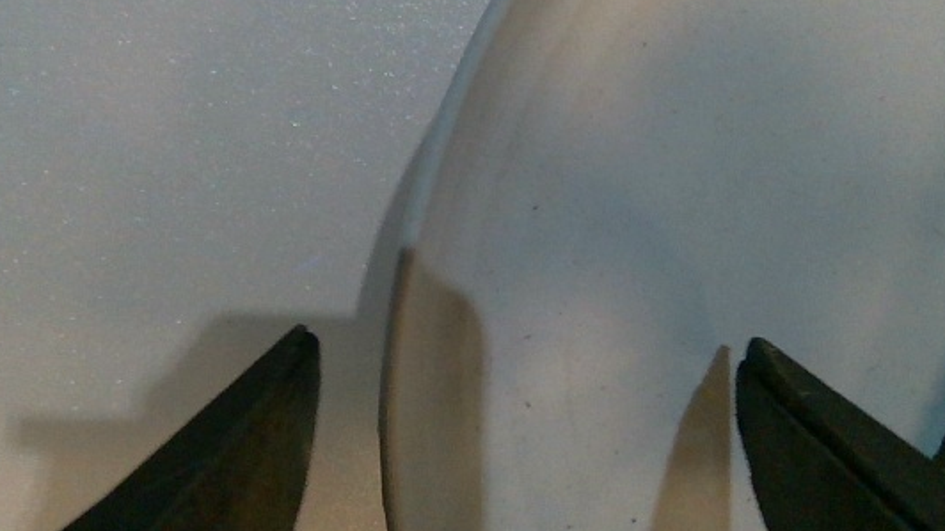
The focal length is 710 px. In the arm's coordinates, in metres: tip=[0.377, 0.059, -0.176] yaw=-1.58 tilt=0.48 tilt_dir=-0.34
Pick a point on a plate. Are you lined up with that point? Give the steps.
Plate: pixel (727, 93)
Where the gripper would land: (520, 357)
Error right in the picture ≈ 0.030 m
Error up in the picture ≈ 0.038 m
Picture right, in the arm's axes = (cos(yaw), sin(yaw)) = (cos(-1.58), sin(-1.58)) = (-0.009, -1.000)
Picture up, in the arm's axes = (-sin(yaw), cos(yaw)) = (1.000, -0.009)
Move = error right * picture right + error up * picture up = 0.030 * (-0.009, -1.000) + 0.038 * (1.000, -0.009) = (0.038, -0.030) m
Target = tip + move = (0.377, 0.059) + (0.038, -0.030) = (0.415, 0.029) m
Length of the move = sqrt(0.038^2 + (-0.030)^2) = 0.048 m
Lined up (within 0.02 m)? 0.048 >= 0.02, so no
